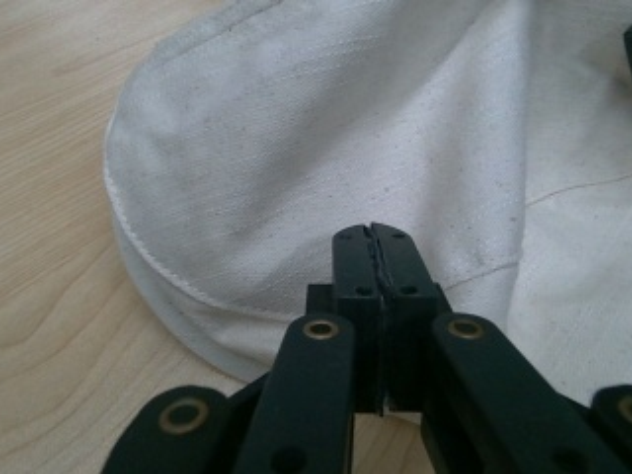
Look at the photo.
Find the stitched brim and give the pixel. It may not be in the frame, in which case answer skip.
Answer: (x=151, y=253)
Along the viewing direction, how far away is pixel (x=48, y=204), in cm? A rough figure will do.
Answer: about 16 cm
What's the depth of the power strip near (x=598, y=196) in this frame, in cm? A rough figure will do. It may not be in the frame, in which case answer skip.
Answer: skip
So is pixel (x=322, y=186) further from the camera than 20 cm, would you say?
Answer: no
